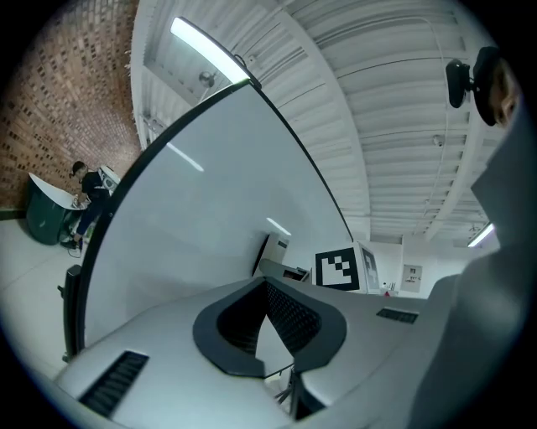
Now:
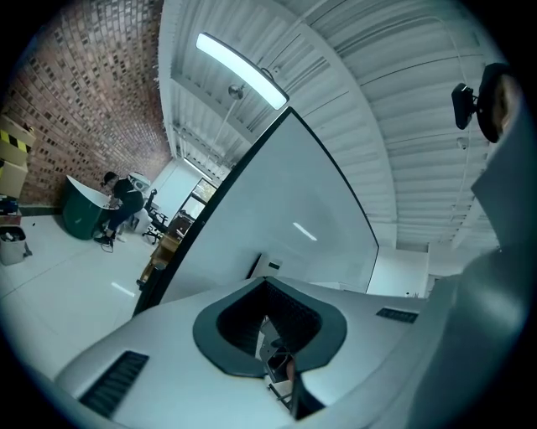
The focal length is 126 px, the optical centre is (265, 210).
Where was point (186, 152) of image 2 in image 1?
hidden
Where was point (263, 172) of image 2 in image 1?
[200, 149]
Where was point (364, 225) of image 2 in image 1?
[338, 219]
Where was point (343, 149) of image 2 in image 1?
[317, 143]
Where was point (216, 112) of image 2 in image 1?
[188, 102]
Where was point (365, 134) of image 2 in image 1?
[340, 128]
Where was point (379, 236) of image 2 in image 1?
[353, 229]
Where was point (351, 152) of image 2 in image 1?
[325, 146]
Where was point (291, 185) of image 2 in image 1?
[242, 168]
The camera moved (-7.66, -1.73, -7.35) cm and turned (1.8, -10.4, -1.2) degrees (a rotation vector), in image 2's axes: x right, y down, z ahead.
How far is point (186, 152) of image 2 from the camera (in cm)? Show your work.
Same point in image 1: hidden, so can't triangulate
Depth ~ 389.0 cm
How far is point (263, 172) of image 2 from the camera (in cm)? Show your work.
Same point in image 1: (200, 149)
Lens distortion: too large to triangulate
Depth ~ 31.9 cm
